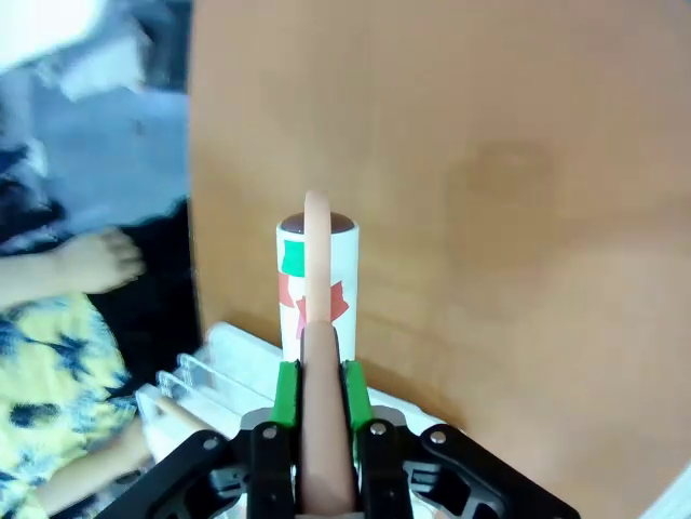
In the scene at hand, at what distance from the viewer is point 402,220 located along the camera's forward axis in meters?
0.31

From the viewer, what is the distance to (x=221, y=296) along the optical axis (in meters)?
0.39

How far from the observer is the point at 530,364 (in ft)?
0.99

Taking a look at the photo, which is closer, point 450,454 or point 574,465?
point 450,454

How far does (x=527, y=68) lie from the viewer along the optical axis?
0.21 metres

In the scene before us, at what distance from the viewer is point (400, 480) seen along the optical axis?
89 millimetres

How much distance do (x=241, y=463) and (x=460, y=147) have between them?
0.24 meters

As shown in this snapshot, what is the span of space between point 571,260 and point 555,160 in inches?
2.89

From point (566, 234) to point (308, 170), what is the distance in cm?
21.4

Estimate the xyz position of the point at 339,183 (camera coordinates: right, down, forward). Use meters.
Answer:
(-0.005, -0.070, 0.319)

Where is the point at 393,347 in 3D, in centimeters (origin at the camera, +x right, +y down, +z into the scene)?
(4.5, 7.7, 36.7)

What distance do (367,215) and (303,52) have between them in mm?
145

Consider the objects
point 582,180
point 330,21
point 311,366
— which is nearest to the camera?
point 311,366

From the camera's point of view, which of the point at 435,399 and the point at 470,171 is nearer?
the point at 470,171

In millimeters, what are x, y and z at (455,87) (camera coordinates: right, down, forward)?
(75, -123, 241)

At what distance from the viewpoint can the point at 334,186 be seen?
32.3 cm

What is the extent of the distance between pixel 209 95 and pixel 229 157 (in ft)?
0.21

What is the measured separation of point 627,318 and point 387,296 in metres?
0.21

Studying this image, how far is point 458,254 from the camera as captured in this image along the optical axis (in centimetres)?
29.5

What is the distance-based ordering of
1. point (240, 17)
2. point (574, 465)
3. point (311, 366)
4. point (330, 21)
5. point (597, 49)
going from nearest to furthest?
point (311, 366) → point (597, 49) → point (330, 21) → point (240, 17) → point (574, 465)

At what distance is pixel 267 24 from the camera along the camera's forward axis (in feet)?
0.92

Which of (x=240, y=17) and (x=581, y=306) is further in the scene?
(x=240, y=17)

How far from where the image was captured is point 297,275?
198 millimetres
